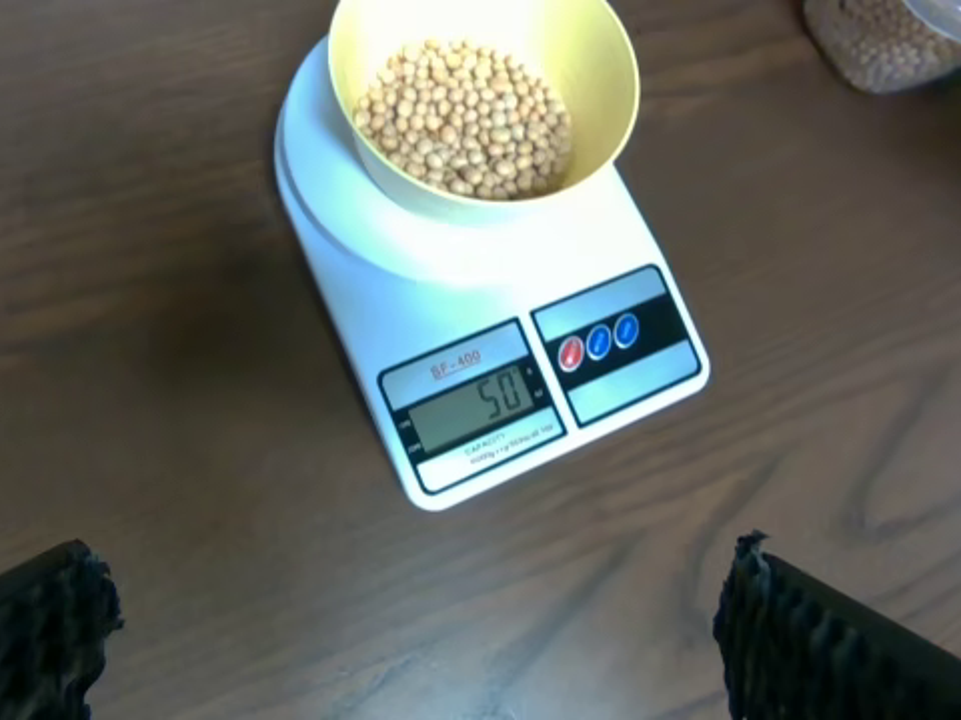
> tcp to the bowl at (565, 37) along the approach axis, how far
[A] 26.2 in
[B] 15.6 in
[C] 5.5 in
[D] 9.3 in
D
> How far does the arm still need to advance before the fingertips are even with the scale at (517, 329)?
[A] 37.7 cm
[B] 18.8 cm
B
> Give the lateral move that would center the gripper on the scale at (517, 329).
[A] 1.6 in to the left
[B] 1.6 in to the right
B
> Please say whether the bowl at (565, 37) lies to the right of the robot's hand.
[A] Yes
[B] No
A
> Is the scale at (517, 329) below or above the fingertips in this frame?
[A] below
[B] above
B
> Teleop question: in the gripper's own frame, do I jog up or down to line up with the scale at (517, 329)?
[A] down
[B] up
A
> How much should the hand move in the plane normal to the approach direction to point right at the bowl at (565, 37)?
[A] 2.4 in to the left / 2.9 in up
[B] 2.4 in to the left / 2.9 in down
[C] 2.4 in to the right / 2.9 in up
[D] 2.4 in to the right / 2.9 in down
C
